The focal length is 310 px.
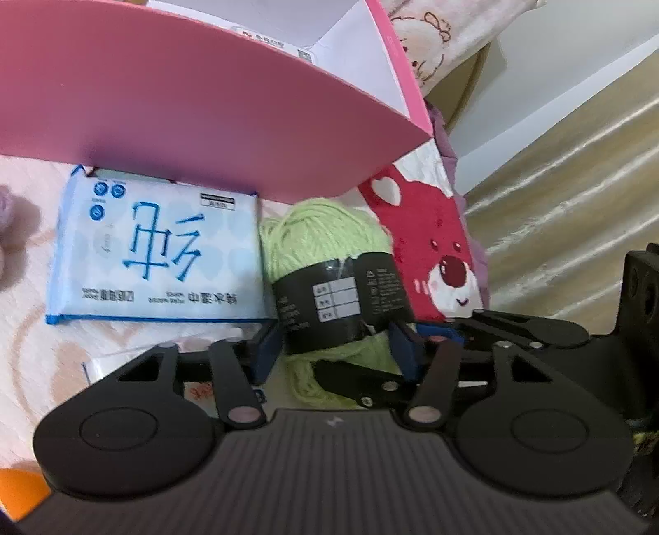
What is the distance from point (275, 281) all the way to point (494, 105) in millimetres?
838

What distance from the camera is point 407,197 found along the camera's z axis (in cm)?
31.8

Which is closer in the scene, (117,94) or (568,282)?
(117,94)

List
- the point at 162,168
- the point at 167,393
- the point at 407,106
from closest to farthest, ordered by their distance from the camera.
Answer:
the point at 167,393 < the point at 162,168 < the point at 407,106

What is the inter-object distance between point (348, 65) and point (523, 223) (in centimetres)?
58.2

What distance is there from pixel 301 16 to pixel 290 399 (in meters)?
0.34

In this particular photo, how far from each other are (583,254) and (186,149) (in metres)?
0.73

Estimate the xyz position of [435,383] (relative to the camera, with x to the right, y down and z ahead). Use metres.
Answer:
(0.026, 0.032, 0.074)

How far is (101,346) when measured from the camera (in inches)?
4.49

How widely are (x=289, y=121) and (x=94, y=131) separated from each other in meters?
0.10

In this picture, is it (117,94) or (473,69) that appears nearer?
(117,94)

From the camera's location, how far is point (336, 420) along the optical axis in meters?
0.06

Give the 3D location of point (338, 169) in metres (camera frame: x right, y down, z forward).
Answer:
(0.002, -0.056, 0.181)

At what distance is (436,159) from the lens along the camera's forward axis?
15.64 inches

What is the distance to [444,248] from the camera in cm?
33.4

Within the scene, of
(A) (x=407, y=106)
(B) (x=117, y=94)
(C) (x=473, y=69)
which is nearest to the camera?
(B) (x=117, y=94)

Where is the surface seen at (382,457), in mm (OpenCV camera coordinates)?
(9, 37, 49)

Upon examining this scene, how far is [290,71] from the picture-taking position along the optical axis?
0.10m

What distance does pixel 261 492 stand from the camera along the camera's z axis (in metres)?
0.04

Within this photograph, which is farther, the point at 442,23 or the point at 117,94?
the point at 442,23

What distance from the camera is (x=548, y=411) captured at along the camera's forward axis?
5.3 centimetres

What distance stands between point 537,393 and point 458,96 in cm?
68.8

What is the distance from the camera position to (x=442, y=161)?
40.8cm
